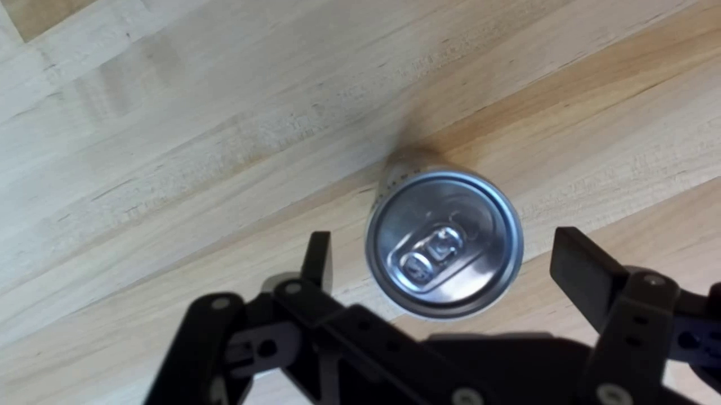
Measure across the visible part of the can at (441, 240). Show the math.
True size ≈ 6.0 cm
Edge pixels: (408, 311), (474, 172)
Size in the image = sqrt((474 - 408)^2 + (311 - 172)^2) = 154 px
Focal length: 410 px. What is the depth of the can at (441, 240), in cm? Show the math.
Distance from the camera = focal length * true size / size in the image = 410 * 6.0 / 154 = 16.0 cm
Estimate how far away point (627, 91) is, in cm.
25.2
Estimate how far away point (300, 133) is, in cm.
26.9
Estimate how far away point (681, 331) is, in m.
0.11
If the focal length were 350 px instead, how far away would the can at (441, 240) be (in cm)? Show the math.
Distance from the camera = focal length * true size / size in the image = 350 * 6.0 / 154 = 13.6 cm
